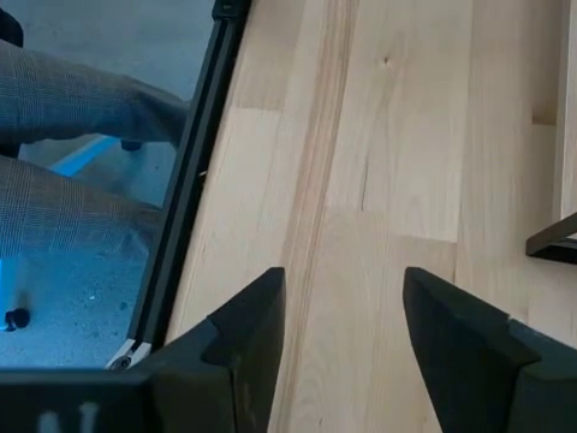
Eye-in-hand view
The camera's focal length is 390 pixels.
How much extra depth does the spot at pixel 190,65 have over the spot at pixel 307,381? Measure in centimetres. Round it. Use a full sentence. Compared with the spot at pixel 307,381, the spot at pixel 190,65 is farther from the lens by 117 cm.
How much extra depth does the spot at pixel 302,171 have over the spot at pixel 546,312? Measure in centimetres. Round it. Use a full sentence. Compared with the spot at pixel 546,312, the spot at pixel 302,171 is farther from the lens by 6 cm.
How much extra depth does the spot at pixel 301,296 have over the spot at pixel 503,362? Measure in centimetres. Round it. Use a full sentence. Compared with the spot at pixel 503,362, the spot at pixel 301,296 is farther from the lens by 21 cm.
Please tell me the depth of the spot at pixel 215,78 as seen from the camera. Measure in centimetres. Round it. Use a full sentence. The distance between the lens and the spot at pixel 215,78 is 33 cm.
